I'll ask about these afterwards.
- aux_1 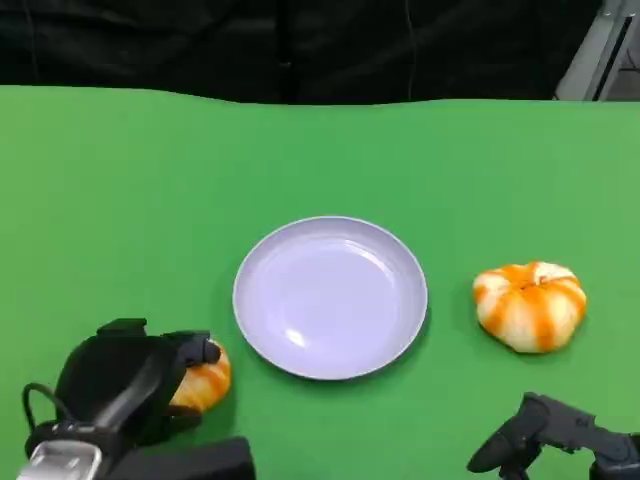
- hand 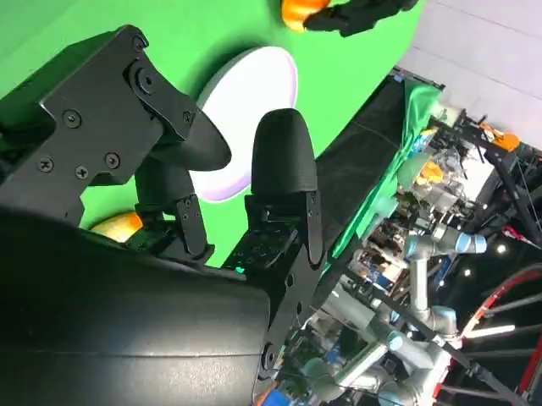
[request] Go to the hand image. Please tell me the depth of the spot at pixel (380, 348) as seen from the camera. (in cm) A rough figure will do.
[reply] 117
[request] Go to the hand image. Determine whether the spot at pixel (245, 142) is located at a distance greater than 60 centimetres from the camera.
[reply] Nope
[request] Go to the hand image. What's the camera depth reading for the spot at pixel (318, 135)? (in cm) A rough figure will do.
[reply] 69
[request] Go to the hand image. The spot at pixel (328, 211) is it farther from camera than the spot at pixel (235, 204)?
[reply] Yep
